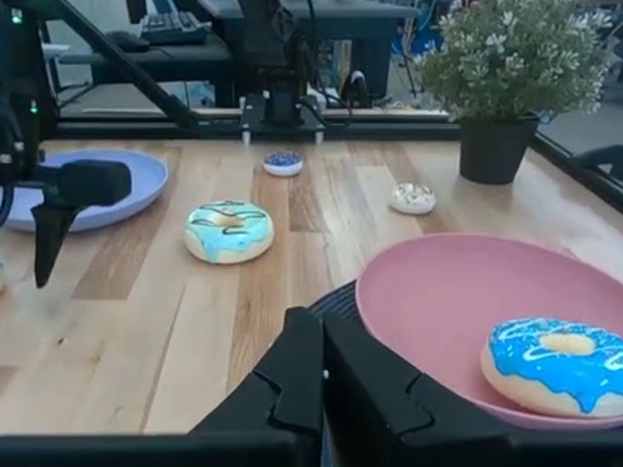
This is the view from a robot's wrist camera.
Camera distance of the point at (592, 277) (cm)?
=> 38 centimeters
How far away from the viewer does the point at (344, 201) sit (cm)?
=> 55 centimeters
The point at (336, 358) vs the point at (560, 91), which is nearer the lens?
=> the point at (336, 358)
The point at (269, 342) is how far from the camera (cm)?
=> 33 centimeters
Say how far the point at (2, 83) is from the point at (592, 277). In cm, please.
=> 44 centimeters
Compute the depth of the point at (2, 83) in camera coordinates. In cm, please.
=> 31 centimeters
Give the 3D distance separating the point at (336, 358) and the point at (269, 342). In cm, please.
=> 26 centimeters
